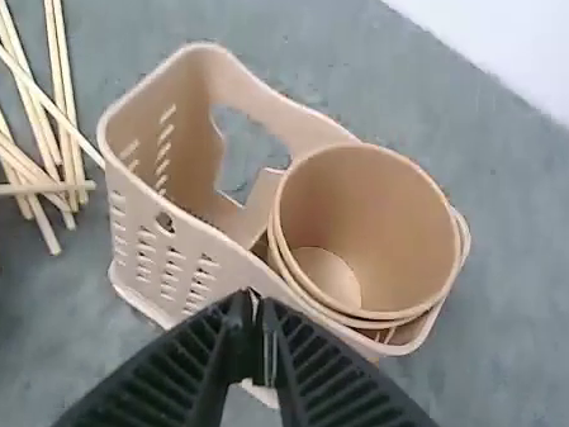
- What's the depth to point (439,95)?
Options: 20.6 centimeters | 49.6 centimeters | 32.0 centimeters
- 49.6 centimeters
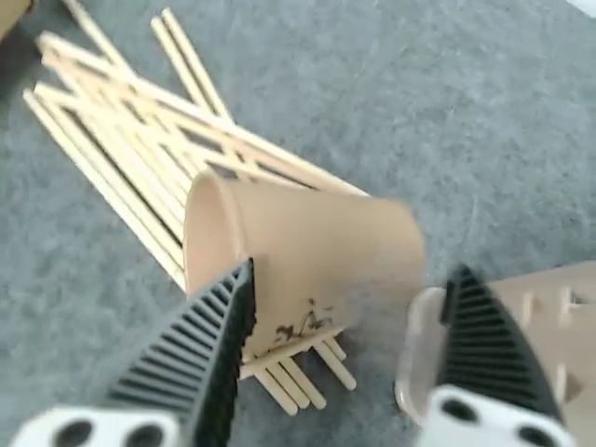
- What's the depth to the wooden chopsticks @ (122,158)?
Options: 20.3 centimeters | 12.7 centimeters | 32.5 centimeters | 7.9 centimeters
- 20.3 centimeters
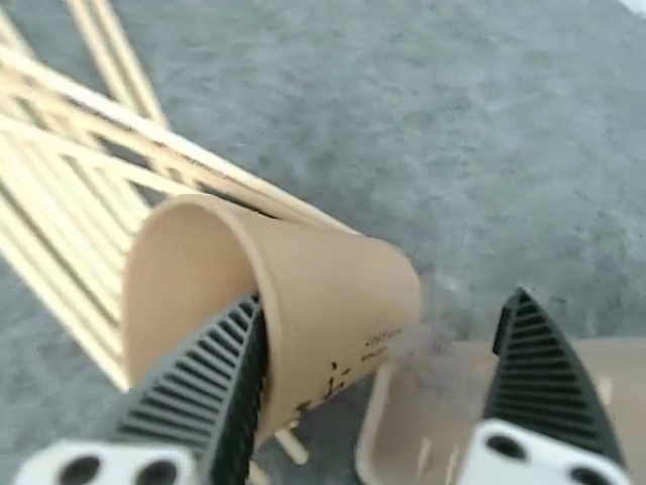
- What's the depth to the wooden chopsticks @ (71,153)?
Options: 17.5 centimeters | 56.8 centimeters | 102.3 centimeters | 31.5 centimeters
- 17.5 centimeters
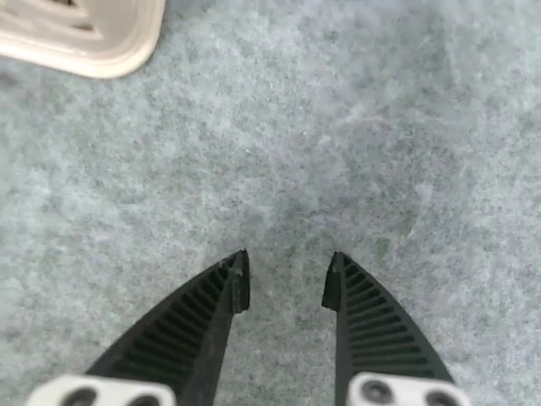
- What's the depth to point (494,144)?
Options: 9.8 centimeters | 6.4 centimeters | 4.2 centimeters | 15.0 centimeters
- 15.0 centimeters
